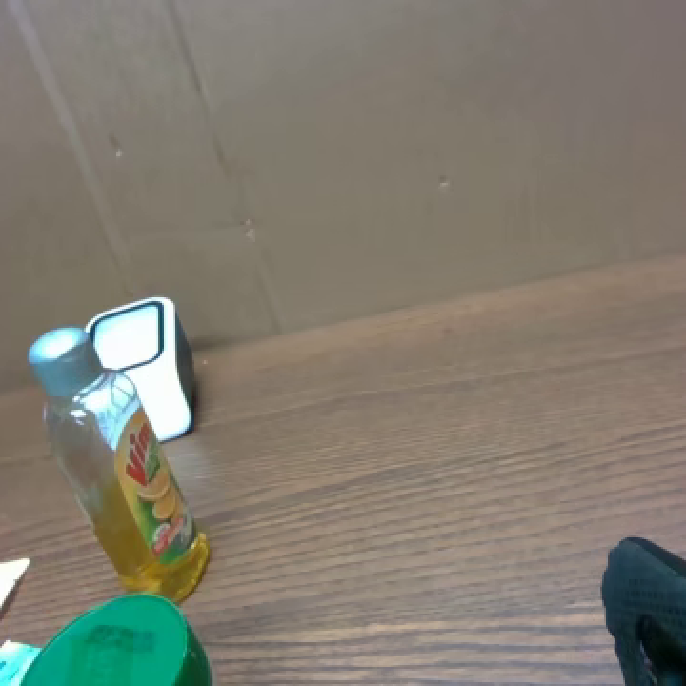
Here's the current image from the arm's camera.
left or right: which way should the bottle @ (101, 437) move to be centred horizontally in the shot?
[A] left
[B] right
B
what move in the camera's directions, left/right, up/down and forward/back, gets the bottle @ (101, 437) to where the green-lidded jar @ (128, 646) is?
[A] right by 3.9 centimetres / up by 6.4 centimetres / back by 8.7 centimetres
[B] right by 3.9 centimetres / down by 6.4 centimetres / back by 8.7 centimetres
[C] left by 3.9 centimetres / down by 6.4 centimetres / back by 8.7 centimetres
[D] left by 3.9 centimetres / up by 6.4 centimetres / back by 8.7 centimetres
B
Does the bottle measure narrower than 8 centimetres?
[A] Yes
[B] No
A
